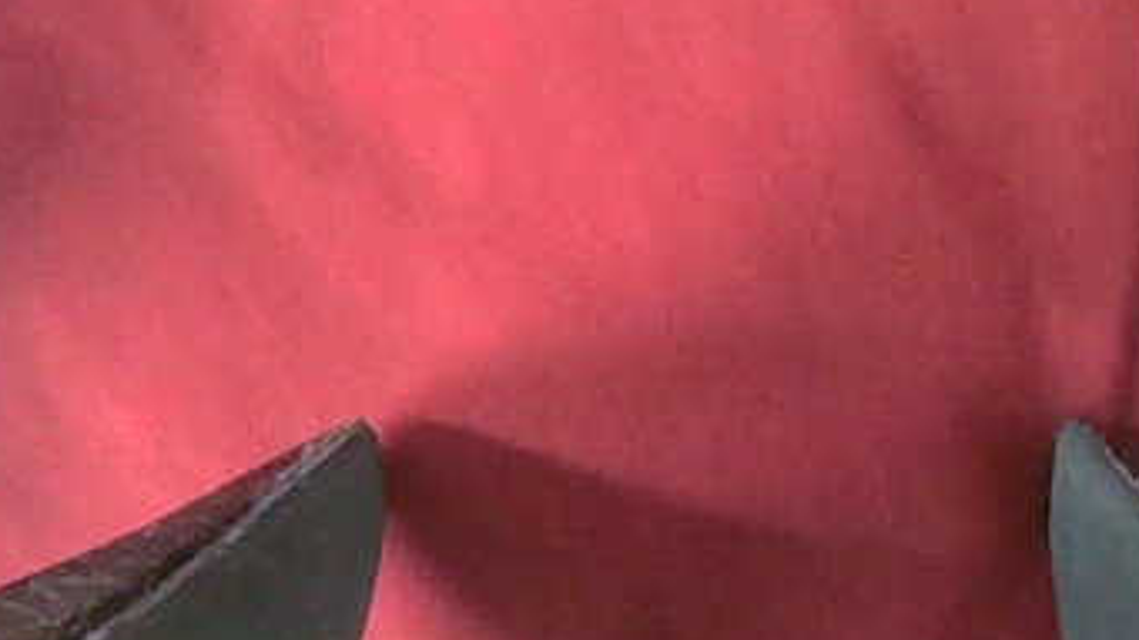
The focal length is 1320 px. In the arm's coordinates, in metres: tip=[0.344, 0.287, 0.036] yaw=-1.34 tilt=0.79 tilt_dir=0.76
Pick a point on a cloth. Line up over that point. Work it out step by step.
Cloth: at (718, 21)
Spot straight below the gripper: (736, 449)
Error right in the image: about -0.003 m
Error up in the image: about 0.049 m
Image right, in the arm's axes = (cos(yaw), sin(yaw)) = (cos(-1.34), sin(-1.34)) = (0.229, -0.973)
Image up, in the arm's axes = (-sin(yaw), cos(yaw)) = (0.973, 0.229)
Move = error right * image right + error up * image up = -0.003 * (0.229, -0.973) + 0.049 * (0.973, 0.229) = (0.047, 0.014) m
New position = tip + move = (0.344, 0.287) + (0.047, 0.014) = (0.391, 0.301) m
Length of the move = sqrt(0.047^2 + 0.014^2) = 0.049 m
Already lined up (within 0.02 m)? 0.049 >= 0.02, so no
